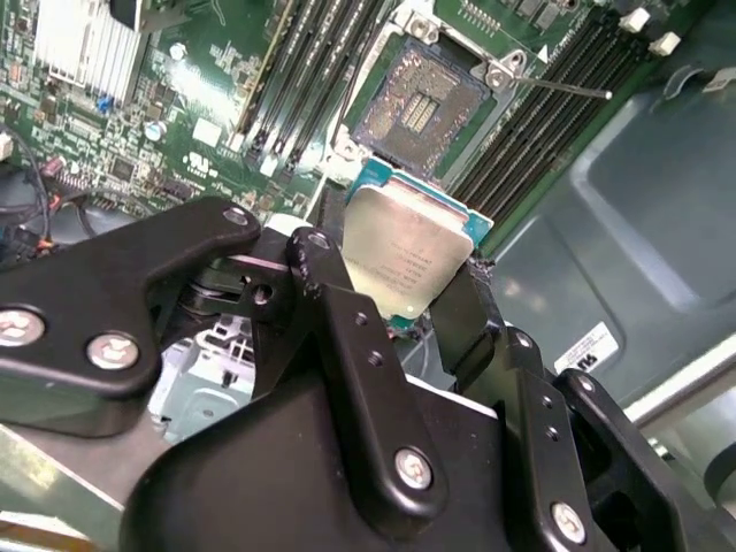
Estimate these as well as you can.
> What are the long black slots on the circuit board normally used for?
They hold memory modules and connect them to the board.
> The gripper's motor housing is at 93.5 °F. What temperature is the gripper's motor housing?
93.5 °F
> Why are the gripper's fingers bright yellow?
They aren't yellow; they're black.
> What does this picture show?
A black robotic gripper holds a computer processor near an empty socket on a circuit board inside a metal case.
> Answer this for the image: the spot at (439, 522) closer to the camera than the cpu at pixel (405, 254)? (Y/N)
Y
